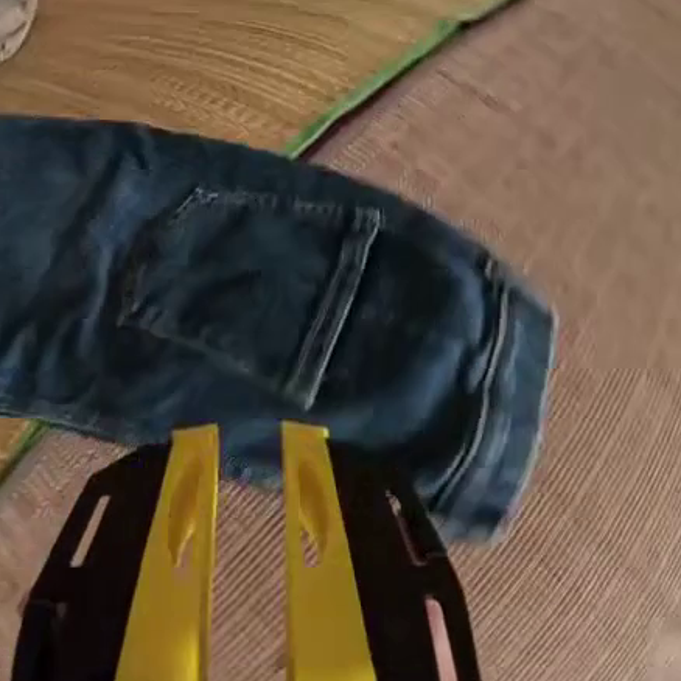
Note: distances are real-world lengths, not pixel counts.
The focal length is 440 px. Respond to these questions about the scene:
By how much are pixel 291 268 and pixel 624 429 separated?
1.055ft

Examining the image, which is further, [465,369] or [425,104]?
[425,104]

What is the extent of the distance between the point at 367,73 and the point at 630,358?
429mm

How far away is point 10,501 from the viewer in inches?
12.43

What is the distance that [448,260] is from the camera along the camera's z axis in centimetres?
36.8

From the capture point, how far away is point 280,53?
53.7 cm

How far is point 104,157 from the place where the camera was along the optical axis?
433 millimetres

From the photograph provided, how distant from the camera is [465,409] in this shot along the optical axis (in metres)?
0.304

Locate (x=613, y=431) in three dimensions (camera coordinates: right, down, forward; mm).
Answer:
(245, 67, 356)

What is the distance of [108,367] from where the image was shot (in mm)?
336

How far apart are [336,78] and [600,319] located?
1.301ft

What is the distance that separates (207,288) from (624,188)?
0.477 metres

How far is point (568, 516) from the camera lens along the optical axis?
0.327m

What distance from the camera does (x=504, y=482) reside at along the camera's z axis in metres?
0.285

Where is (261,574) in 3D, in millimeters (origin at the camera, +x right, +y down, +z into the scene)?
(-57, 179, 307)

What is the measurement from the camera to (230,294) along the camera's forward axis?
0.353m

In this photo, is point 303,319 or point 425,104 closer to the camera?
point 303,319

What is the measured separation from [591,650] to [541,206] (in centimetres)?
41.8

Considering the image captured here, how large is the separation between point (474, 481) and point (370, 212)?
9.29 inches

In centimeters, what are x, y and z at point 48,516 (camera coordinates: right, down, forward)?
(-25.7, 14.8, 31.5)

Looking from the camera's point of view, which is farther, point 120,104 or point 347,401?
point 120,104
